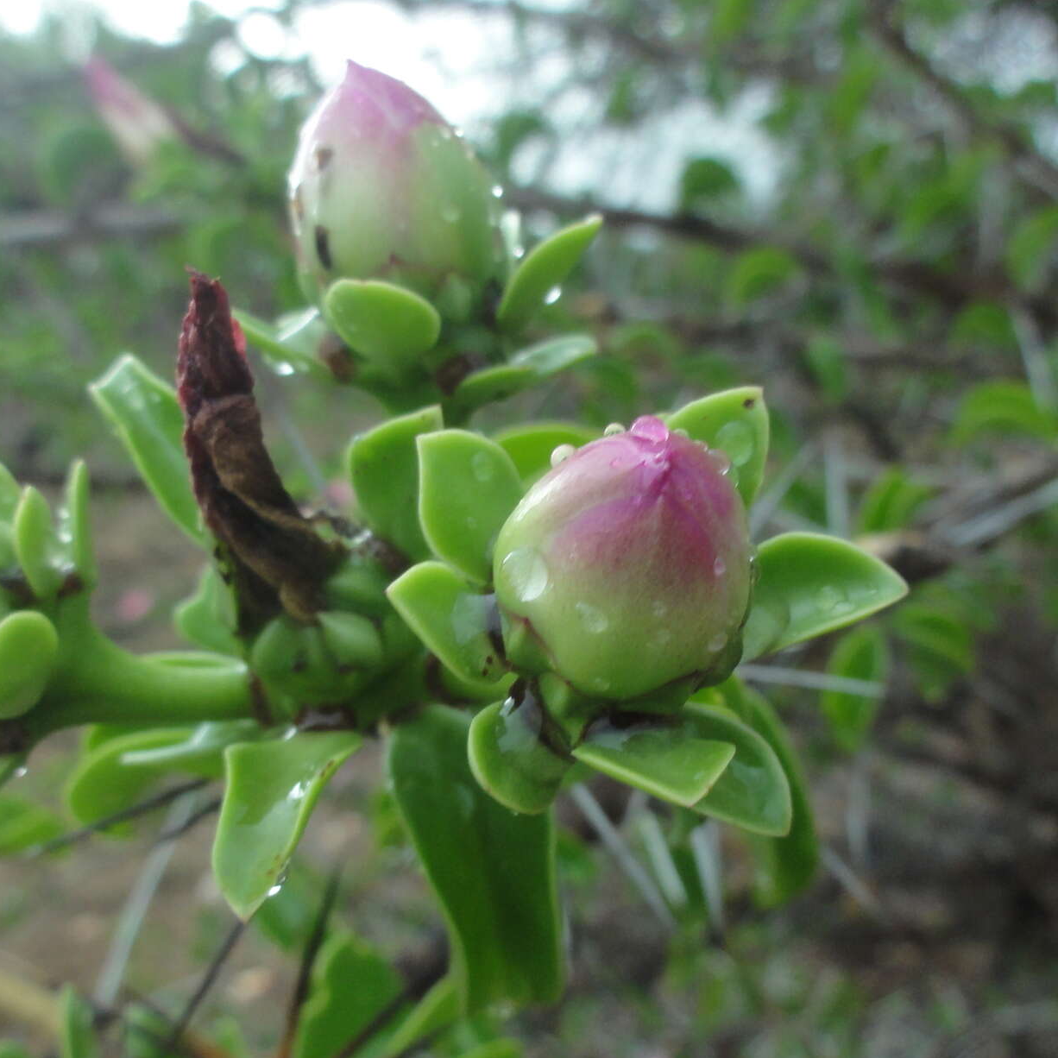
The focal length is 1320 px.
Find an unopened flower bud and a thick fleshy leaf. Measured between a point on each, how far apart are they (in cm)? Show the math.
Unopened flower bud: pixel (628, 563), depth ≈ 8.0 cm
Thick fleshy leaf: pixel (478, 867), depth ≈ 10.4 cm
Gap in the image plane ≈ 2.6 cm
Depth gap = 10.4 - 8.0 = 2.4 cm
Straight-line distance = √(gap in the image plane² + depth gap²) = √(2.6² + 2.4²) = 3.5 cm
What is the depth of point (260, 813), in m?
0.09
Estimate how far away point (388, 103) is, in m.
0.10
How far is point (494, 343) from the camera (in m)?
0.11
